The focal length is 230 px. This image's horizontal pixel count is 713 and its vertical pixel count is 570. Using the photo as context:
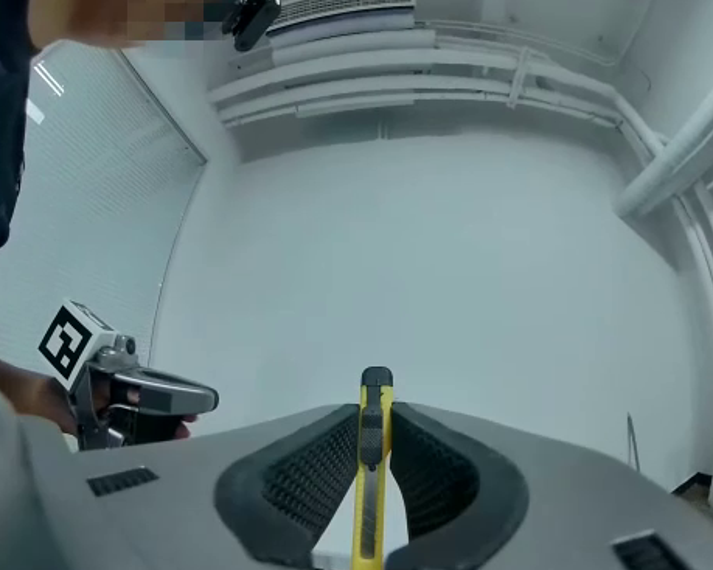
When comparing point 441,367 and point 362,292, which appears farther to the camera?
point 362,292

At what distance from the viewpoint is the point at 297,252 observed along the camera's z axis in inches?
52.77

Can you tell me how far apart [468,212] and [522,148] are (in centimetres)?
85.5

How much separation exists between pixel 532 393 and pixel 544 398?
7.5cm

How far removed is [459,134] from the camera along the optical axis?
149.1 centimetres

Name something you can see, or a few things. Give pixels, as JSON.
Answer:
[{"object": "yellow utility knife", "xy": [373, 502]}]

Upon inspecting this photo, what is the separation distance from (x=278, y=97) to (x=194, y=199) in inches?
34.97

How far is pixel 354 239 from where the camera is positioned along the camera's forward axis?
1.306 m

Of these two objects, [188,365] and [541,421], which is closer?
[541,421]

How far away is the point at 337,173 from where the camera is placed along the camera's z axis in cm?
151.4

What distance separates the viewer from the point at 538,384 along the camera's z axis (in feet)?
2.876

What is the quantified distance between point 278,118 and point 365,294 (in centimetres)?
190.5

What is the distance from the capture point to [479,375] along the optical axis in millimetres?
955

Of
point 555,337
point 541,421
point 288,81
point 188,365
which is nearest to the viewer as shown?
point 541,421

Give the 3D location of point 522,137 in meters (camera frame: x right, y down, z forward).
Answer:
(1.289, -1.187, 1.405)

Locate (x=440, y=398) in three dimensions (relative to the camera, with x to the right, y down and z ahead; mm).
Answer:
(373, 518, 956)

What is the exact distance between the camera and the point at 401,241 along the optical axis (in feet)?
4.114

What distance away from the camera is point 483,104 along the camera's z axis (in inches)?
62.82
